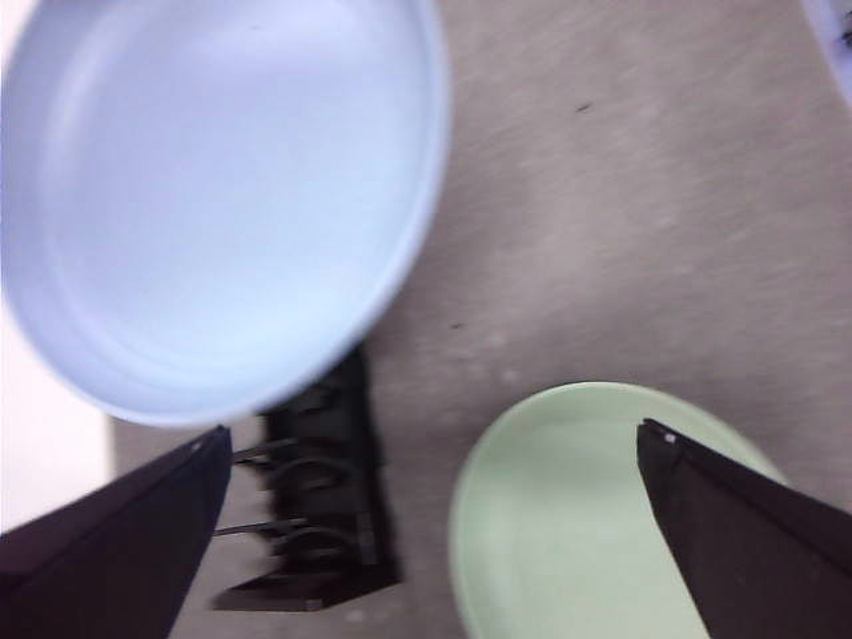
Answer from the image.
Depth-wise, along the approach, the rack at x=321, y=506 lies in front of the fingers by 26.1 centimeters.
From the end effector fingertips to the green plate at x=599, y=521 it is 24.6 centimeters.
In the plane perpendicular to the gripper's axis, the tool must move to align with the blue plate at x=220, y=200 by 9.3 centimeters to the left and 2.9 centimeters up.
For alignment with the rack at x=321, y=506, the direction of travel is left.
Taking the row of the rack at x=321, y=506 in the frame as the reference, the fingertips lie above it.
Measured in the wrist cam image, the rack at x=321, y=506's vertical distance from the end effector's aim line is 21.8 centimeters down.
